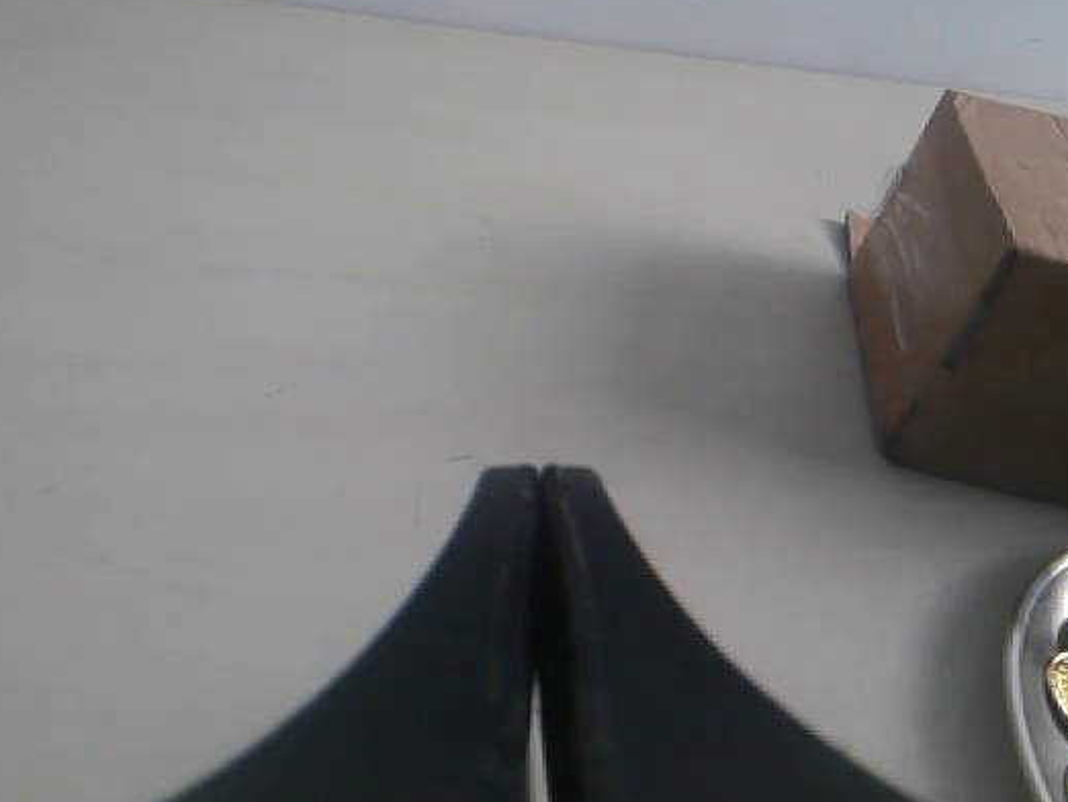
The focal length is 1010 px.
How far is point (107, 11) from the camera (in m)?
0.607
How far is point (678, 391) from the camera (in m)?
0.411
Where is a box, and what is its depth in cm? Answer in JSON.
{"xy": [1026, 256], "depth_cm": 33.6}
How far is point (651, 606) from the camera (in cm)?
8.5
